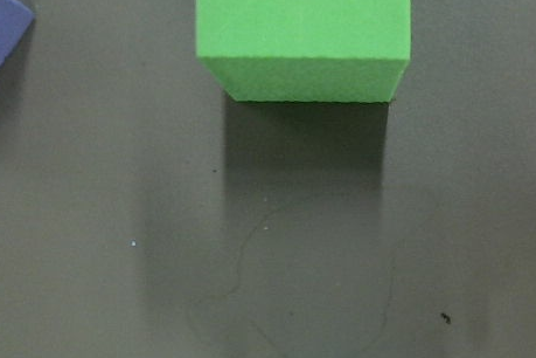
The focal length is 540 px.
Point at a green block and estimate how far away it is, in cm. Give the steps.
Location: (298, 23)
Opposite edges: (196, 25), (409, 25)
Apparent size = 409 - 196 = 213 px
True size ~ 5.9 cm
Distance from the camera = focal length * true size / apparent size = 540 * 5.9 / 213 = 15.0 cm
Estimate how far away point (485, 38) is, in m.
0.209
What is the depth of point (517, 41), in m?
0.209
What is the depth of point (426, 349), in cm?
21.4
